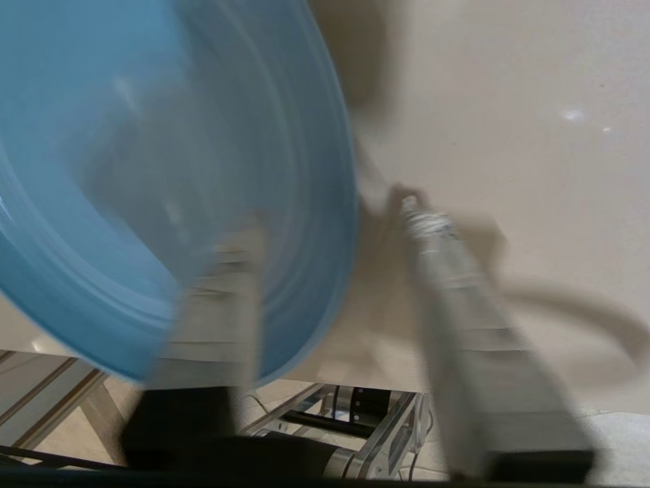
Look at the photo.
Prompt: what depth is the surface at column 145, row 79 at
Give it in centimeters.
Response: Approx. 16.8 cm

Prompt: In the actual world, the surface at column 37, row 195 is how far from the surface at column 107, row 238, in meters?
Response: Approx. 0.035 m

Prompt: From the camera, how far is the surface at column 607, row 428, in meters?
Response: Approx. 1.217 m

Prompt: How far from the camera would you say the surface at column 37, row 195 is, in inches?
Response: Approx. 7.4 in

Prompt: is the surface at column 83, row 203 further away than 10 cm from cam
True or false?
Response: True

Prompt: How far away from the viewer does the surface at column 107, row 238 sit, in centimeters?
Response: Approx. 19.7 cm

